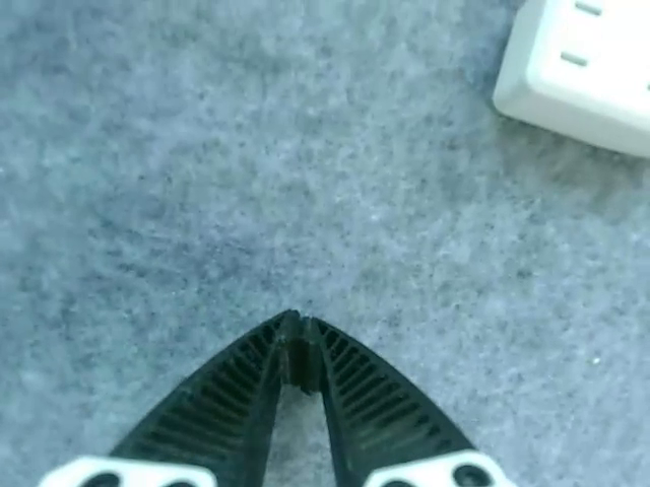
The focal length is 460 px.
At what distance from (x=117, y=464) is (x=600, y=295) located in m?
0.140

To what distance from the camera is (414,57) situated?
0.449 feet

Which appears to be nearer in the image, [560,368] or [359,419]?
[359,419]

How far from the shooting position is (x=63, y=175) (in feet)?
0.422

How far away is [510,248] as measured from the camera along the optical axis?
0.142 meters

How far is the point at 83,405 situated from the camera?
0.132 meters

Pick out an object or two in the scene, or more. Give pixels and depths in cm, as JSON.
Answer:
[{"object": "white socket", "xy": [584, 71], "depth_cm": 12.0}]

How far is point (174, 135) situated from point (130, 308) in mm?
52

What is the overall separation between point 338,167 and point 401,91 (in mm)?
30

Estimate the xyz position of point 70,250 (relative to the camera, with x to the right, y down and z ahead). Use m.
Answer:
(-0.075, 0.001, 0.130)

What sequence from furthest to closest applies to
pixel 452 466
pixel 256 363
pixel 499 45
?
pixel 499 45 > pixel 256 363 > pixel 452 466

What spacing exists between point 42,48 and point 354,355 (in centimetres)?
11.9

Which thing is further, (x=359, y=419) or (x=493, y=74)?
(x=493, y=74)

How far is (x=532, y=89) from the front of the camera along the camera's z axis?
122 mm

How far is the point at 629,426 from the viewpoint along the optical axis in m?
0.147

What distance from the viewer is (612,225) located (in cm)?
14.5

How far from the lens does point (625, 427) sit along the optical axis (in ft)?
0.483

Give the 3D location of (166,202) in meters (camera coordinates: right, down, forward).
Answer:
(-0.049, -0.012, 0.132)
